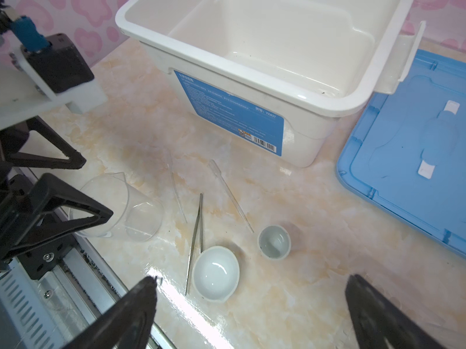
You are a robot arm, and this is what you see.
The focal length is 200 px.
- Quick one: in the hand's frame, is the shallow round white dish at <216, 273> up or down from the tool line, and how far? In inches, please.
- 6.1in down
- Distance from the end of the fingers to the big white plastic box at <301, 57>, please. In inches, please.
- 15.9in
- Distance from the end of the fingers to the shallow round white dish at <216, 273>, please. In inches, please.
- 8.2in
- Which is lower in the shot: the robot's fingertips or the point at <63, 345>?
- the point at <63, 345>
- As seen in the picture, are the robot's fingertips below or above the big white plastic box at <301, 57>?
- below
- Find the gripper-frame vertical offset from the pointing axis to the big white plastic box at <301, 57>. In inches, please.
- 4.2in up
